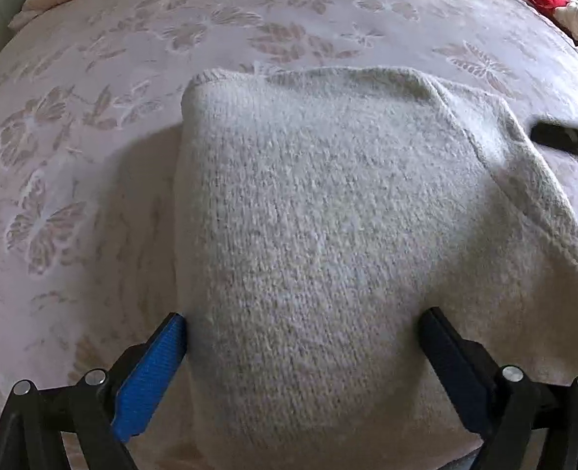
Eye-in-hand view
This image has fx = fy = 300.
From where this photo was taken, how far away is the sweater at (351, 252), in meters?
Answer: 0.120 meters, roughly.
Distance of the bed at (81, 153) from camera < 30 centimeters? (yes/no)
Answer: Yes.
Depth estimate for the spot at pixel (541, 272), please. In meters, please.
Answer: Its depth is about 0.116 meters.
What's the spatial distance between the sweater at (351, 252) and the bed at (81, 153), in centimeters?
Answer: 24.7 centimeters or so.
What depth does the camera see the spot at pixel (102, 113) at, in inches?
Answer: Approximately 9.6 inches.
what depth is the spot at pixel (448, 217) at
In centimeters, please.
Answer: Maybe 13.0 centimeters.
